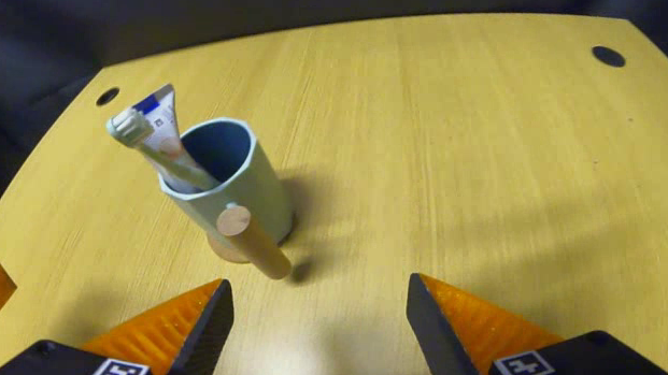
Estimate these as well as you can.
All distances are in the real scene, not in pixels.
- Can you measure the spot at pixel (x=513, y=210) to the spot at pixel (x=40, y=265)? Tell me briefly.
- Roughly 51.4 centimetres.
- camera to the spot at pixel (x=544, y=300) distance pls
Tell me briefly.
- Estimated at 20.4 centimetres.
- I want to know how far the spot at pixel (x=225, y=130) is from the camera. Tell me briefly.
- The spot at pixel (x=225, y=130) sits about 23.0 centimetres away.
